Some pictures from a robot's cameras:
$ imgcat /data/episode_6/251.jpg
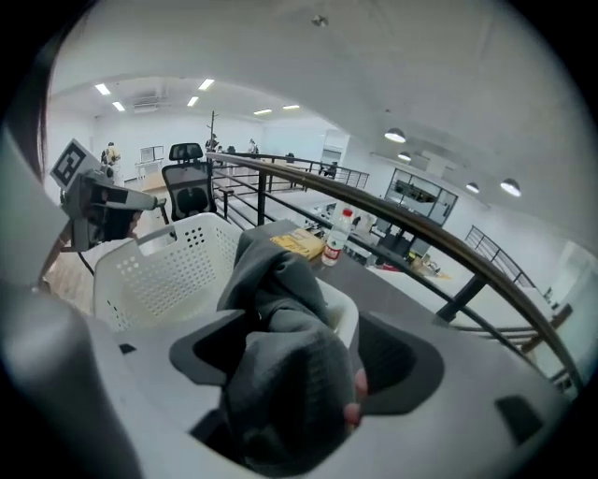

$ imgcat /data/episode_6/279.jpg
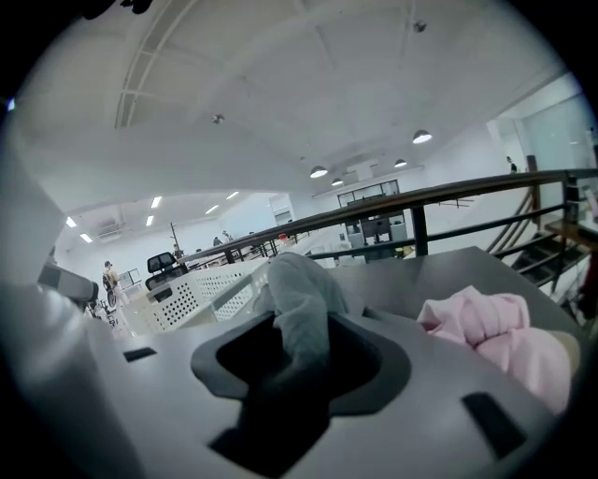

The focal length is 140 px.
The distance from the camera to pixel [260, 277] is 25 cm.
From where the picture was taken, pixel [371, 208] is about 61 cm away.
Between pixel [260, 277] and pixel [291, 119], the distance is 397 cm.
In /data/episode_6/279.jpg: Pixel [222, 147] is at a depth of 256 cm.
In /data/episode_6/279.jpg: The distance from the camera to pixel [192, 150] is 204 cm.
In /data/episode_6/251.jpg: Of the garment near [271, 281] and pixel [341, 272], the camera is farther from pixel [341, 272].
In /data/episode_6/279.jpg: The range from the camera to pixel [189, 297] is 37 cm.
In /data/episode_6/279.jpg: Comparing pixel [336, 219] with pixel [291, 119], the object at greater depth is pixel [291, 119].
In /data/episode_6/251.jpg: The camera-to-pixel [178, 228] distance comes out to 24 cm.
